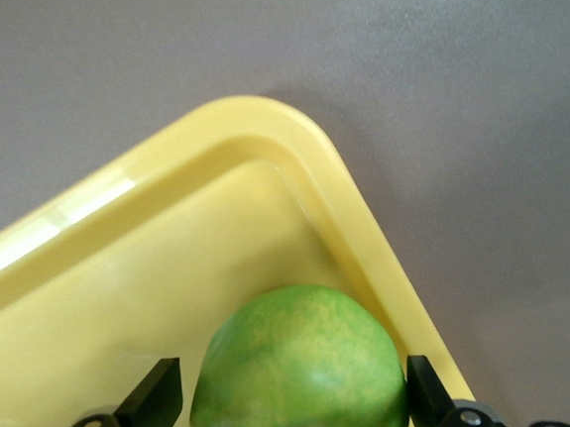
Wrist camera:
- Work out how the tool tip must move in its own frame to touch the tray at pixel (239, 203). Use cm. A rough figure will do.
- Go 2 centimetres to the left, 7 centimetres up and 1 centimetre forward.
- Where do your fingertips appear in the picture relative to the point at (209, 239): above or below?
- The fingertips appear below the point at (209, 239) in the picture.
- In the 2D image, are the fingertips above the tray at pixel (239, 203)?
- No.
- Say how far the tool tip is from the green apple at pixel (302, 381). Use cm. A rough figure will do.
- 5 centimetres from the fingertips.
